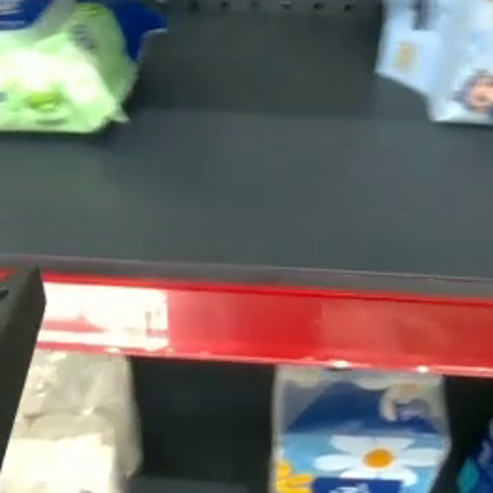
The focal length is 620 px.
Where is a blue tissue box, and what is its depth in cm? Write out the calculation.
Pixel: (358, 420)
Edge pixels: (276, 451), (443, 461)
Apparent span = sqrt((443 - 276)^2 + (461 - 451)^2) = 167 px
True span: about 13.6 cm
Distance = focal length * true span / apparent span = 620 * 13.6 / 167 = 50.5 cm
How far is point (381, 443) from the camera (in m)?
0.49
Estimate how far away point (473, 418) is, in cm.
66.4
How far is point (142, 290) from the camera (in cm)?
29.1
